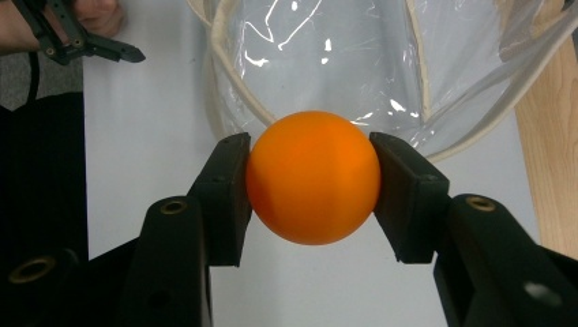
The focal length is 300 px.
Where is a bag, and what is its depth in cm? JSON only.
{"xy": [420, 67], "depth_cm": 34.1}
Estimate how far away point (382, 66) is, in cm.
34.5
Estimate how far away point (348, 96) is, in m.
0.344
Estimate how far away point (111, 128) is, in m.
0.344
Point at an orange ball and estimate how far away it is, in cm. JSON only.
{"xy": [314, 176], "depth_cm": 8.7}
